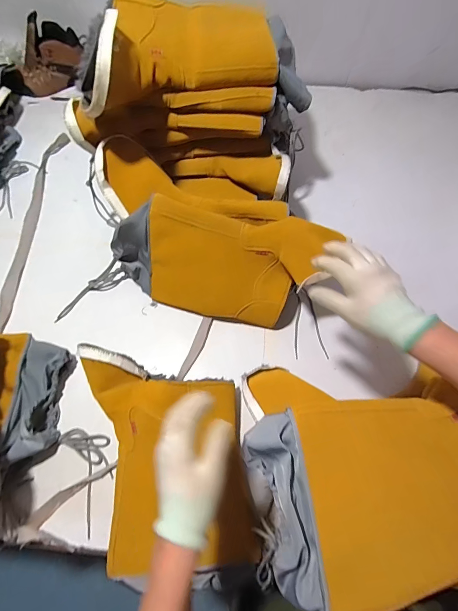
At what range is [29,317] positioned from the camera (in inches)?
26.49

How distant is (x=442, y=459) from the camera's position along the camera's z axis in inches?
15.56

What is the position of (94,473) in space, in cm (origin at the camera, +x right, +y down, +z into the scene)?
(-23.2, 28.8, 55.9)

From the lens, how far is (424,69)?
41.45 inches

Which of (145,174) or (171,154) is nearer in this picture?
(145,174)

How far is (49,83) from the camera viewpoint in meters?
0.95

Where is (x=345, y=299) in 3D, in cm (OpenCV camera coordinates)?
(13.9, -0.8, 38.6)

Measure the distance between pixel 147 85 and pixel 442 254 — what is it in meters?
0.65

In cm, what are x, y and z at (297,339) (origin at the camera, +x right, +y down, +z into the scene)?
(14.0, 6.9, 66.3)

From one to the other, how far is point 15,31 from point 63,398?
111.2 cm

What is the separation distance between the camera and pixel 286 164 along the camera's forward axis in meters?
0.59

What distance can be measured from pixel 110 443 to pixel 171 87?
635 mm

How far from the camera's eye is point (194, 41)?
0.55m

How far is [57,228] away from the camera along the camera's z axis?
0.77 metres

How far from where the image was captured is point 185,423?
340 mm

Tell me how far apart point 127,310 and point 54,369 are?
0.18 metres

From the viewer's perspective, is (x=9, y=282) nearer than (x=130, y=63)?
No

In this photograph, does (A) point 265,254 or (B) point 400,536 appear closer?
(B) point 400,536

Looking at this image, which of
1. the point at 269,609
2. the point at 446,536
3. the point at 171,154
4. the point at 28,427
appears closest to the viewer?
the point at 446,536

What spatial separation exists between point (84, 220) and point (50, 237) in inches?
3.37

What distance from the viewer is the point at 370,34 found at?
1087 mm

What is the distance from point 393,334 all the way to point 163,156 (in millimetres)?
545

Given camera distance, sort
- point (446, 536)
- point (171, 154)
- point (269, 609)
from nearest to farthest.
point (446, 536), point (269, 609), point (171, 154)
